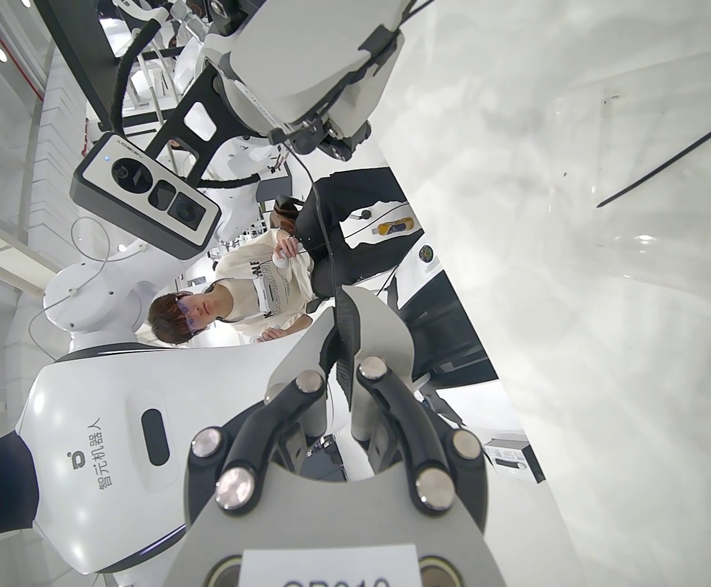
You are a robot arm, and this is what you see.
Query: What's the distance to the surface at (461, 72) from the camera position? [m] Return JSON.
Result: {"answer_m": 0.21}
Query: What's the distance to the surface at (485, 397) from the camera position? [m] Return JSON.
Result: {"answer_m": 0.70}
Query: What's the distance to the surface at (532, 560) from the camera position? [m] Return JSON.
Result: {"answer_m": 1.14}
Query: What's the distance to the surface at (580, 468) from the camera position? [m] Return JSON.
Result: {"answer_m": 0.21}
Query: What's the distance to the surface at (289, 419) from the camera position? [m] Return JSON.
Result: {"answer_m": 0.07}
